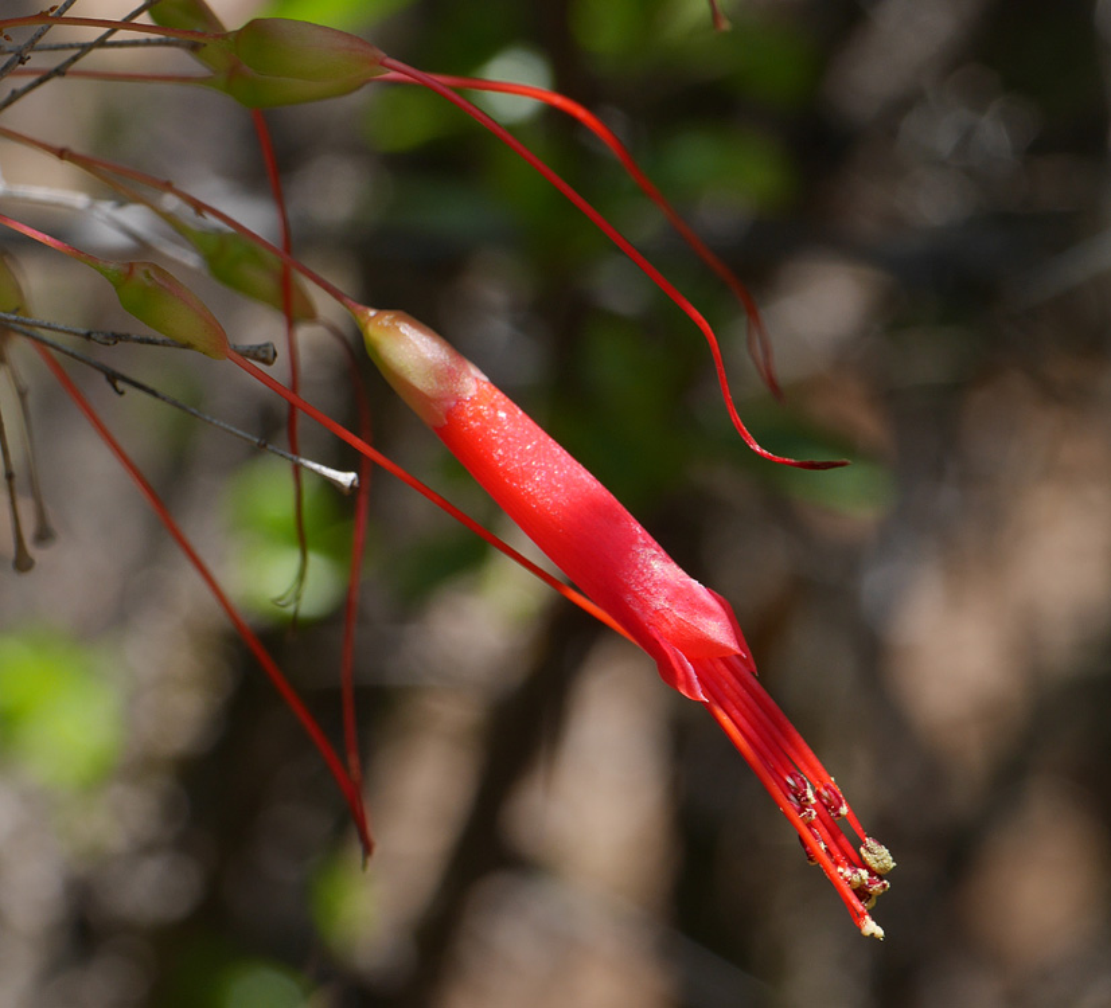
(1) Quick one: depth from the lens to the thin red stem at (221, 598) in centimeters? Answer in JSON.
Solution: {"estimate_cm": 8.6}
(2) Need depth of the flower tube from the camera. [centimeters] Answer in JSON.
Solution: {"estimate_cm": 7.7}
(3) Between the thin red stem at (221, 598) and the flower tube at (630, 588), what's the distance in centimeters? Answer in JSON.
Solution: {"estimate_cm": 2.4}
